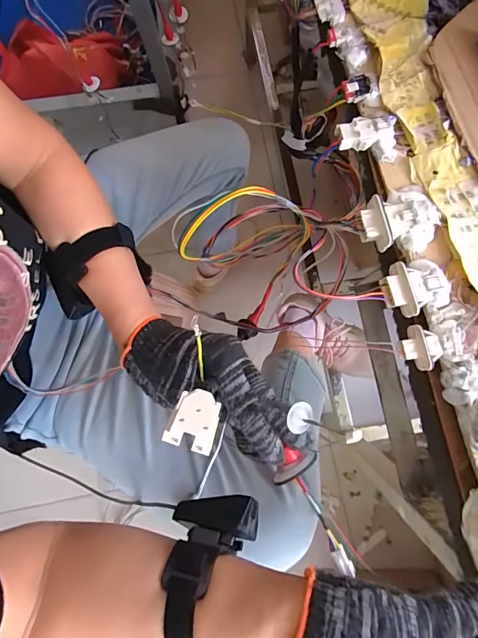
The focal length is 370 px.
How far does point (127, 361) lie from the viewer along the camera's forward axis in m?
0.32

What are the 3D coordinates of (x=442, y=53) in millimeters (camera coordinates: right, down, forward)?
(192, -248, 300)

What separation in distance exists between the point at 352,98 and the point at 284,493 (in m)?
0.42

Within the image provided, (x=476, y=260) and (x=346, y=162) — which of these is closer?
(x=476, y=260)

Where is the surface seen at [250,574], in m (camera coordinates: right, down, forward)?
(0.010, 0.176, 0.304)

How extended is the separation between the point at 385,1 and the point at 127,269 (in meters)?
0.37

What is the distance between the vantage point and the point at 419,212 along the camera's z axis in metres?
0.28

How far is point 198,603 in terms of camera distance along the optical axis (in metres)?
0.30

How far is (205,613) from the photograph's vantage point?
0.963ft

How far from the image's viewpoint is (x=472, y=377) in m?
0.27

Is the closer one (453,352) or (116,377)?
(453,352)

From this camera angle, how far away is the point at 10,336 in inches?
12.02

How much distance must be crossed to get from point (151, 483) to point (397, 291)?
34.0cm

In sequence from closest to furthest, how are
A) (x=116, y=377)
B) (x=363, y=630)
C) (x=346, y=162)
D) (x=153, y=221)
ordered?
1. (x=363, y=630)
2. (x=116, y=377)
3. (x=346, y=162)
4. (x=153, y=221)

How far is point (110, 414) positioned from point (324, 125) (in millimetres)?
462

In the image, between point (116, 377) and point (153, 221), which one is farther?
point (153, 221)

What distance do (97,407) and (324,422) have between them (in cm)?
69.9

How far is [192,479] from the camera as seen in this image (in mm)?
446

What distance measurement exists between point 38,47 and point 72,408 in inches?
36.71

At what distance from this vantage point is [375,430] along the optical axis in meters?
0.82

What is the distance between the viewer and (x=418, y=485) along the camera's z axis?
1.493ft

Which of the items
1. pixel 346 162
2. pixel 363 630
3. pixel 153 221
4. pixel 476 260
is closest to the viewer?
pixel 363 630

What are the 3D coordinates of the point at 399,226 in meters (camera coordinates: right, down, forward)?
(0.128, -0.075, 0.281)
